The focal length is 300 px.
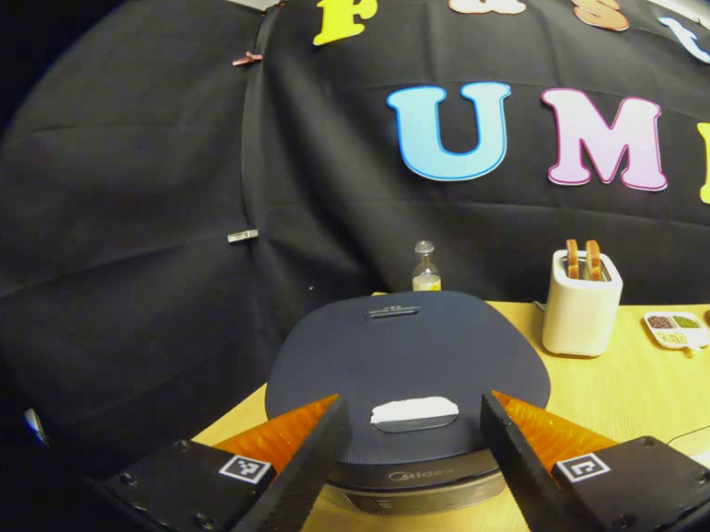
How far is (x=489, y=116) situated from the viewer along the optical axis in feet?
1.970

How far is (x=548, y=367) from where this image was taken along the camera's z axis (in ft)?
1.319

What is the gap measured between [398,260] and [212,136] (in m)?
0.746

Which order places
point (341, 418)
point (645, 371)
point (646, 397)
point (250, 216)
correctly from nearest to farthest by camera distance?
point (341, 418), point (646, 397), point (645, 371), point (250, 216)

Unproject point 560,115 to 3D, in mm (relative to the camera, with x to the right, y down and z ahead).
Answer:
(486, -440, 510)

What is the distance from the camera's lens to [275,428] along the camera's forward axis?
11.0cm

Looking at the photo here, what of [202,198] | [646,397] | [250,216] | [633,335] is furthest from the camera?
[250,216]

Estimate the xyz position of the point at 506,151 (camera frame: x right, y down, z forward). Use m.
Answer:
(0.365, -0.331, 0.611)

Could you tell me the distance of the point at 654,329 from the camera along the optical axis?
13.80 inches

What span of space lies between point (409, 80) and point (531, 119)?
0.355m

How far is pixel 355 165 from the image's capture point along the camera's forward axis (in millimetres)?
802

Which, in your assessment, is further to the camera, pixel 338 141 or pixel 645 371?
pixel 338 141

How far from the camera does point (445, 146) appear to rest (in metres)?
0.681

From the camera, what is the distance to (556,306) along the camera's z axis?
0.408 m

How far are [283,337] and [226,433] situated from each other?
2.195 ft

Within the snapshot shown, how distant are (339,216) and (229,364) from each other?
0.628 m

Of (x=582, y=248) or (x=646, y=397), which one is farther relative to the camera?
(x=582, y=248)

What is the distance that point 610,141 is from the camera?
46.3cm

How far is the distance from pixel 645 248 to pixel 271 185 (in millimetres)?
1150

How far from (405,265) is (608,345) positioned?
0.574 metres

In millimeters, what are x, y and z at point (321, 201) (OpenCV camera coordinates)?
(-107, -224, 883)

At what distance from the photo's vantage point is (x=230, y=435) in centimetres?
34.8

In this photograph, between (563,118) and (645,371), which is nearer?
(645,371)
